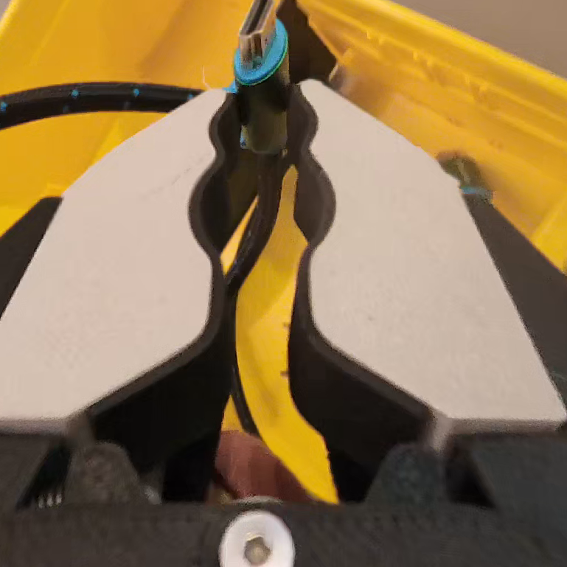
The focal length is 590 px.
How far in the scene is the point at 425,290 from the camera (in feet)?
0.264

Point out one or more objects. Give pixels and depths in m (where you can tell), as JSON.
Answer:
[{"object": "HDMI cable", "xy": [262, 61]}, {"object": "yellow bin", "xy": [105, 15], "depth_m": 0.333}]

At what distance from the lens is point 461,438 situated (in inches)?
2.68

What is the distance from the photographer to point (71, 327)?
2.96 inches

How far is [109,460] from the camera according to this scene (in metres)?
0.064

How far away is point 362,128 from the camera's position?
10.6 centimetres

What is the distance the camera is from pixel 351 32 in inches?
9.82

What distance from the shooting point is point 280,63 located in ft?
0.395
